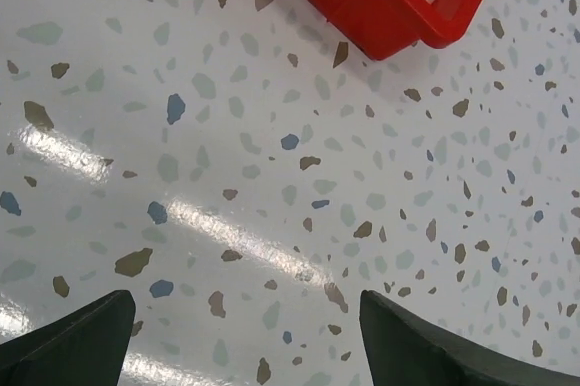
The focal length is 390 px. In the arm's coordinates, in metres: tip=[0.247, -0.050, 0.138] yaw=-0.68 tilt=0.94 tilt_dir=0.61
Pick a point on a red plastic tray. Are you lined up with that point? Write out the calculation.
Red plastic tray: at (383, 23)
Spot straight below the gripper: (186, 279)
Offset right in the image ≈ 0.131 m
Offset up in the image ≈ 0.185 m
Image right, in the arm's axes = (cos(yaw), sin(yaw)) = (cos(-0.68), sin(-0.68)) = (0.778, -0.629)
Image up, in the arm's axes = (-sin(yaw), cos(yaw)) = (0.629, 0.778)
Move = offset right × image right + offset up × image up = 0.131 × (0.778, -0.629) + 0.185 × (0.629, 0.778) = (0.218, 0.062) m
Goal = tip + move = (0.247, -0.050) + (0.218, 0.062) = (0.465, 0.012) m
Distance to move = √(0.218² + 0.062²) = 0.227 m
Lined up (within 0.02 m)? 0.227 ≥ 0.02, so no
